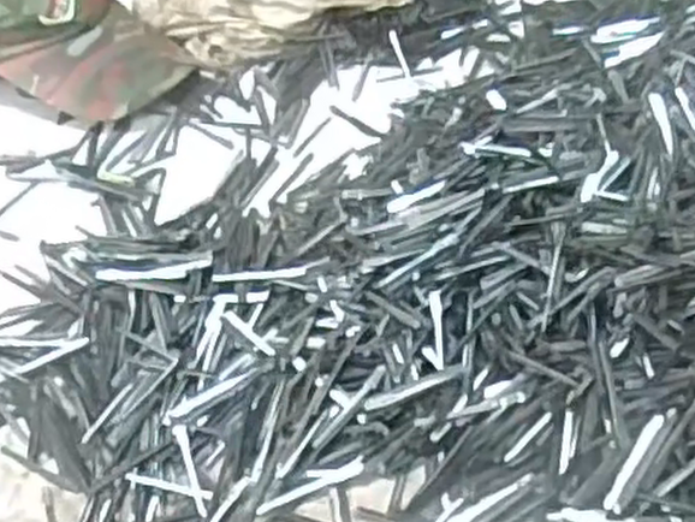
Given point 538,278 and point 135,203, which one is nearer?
point 538,278

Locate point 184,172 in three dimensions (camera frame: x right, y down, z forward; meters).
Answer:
(-0.146, -0.079, 0.837)

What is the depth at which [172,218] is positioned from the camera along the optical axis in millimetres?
792

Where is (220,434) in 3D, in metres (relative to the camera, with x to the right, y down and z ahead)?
(-0.082, 0.112, 0.612)

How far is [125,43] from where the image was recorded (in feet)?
3.065

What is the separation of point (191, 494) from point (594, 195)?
1.065 ft

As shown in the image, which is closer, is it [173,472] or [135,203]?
[173,472]

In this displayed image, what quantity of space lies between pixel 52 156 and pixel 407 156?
355mm

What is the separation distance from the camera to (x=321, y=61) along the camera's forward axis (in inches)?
36.88

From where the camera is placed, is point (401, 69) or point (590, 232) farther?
point (401, 69)

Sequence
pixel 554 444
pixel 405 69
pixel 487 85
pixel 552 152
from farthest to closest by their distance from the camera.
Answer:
1. pixel 405 69
2. pixel 487 85
3. pixel 552 152
4. pixel 554 444

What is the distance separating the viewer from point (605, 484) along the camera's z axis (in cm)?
53.4

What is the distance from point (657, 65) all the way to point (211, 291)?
14.63 inches

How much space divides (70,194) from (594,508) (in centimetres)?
52.4

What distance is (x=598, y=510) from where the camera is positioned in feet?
1.735

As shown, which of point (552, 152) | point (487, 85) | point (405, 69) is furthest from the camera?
point (405, 69)

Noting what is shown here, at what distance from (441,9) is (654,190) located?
1.496 feet

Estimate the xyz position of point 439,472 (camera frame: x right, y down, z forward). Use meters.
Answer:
(0.056, 0.129, 0.581)

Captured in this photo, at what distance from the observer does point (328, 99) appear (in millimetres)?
906

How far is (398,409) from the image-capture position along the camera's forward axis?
1.997 ft

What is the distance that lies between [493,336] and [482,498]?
10.6cm

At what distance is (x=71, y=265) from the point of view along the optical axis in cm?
75.6

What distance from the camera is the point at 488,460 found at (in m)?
0.576
